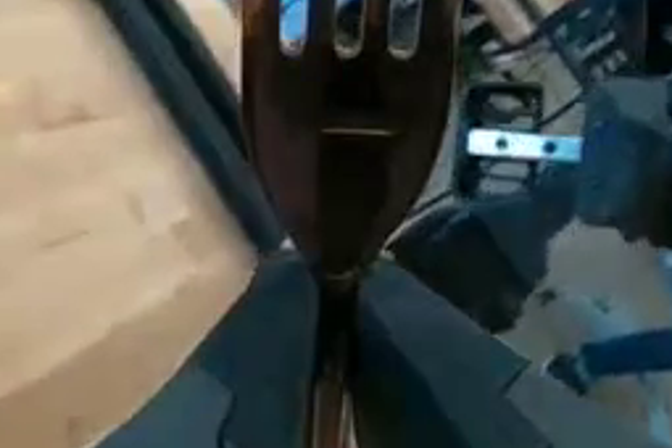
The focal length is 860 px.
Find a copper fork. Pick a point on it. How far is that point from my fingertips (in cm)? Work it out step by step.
Where the fingertips would meet: at (321, 292), depth ≈ 11.0 cm
Copper fork: at (346, 104), depth ≈ 9.3 cm
Forward = object depth − fingertip depth = 9.3 − 11.0 = -1.7 cm
Right of the fingertips ≈ 0.1 cm
Down from the fingertips ≈ -2.3 cm
Total distance = √(forward² + right² + down²) = √((-1.7)² + 0.1² + (-2.3)²) = 2.9 cm
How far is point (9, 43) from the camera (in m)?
0.567
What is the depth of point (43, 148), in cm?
53.7
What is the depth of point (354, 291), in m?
0.092
